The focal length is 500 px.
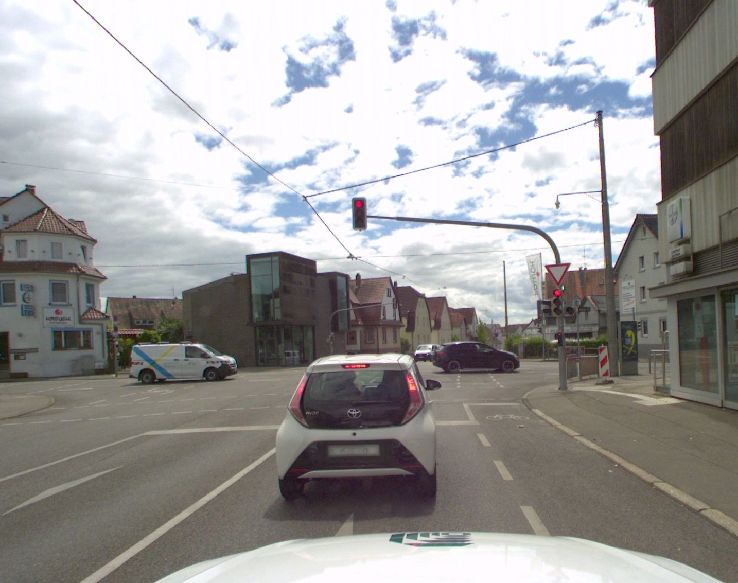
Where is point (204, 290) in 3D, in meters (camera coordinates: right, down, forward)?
(-15.69, 0.17, 51.25)

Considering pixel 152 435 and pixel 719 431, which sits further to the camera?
pixel 152 435

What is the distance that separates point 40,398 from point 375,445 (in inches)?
838

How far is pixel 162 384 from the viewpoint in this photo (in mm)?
25915

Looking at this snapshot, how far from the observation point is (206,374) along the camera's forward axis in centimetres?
2594

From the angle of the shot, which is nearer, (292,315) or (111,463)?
(111,463)

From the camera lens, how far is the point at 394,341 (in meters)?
66.9

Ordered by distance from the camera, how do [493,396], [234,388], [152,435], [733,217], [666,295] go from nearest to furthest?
1. [733,217]
2. [152,435]
3. [666,295]
4. [493,396]
5. [234,388]

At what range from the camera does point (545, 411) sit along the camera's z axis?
34.4ft

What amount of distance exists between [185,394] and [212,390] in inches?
60.8

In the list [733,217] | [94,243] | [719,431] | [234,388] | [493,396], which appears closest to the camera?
[719,431]

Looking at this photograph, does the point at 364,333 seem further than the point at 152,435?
Yes

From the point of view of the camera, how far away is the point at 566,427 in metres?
8.44

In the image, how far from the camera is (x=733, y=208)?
8.27 meters

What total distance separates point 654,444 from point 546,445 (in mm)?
1518

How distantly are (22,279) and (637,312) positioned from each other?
49.4 m

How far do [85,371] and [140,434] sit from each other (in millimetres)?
32427

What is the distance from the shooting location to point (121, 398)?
20.4 m

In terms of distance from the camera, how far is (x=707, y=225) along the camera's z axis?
9139mm

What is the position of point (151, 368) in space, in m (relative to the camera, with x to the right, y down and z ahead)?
(-10.64, 3.91, 25.95)

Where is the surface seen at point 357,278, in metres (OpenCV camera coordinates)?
(-1.08, -1.45, 67.35)

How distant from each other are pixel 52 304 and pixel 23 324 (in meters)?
2.18

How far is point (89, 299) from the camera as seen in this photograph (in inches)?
1604
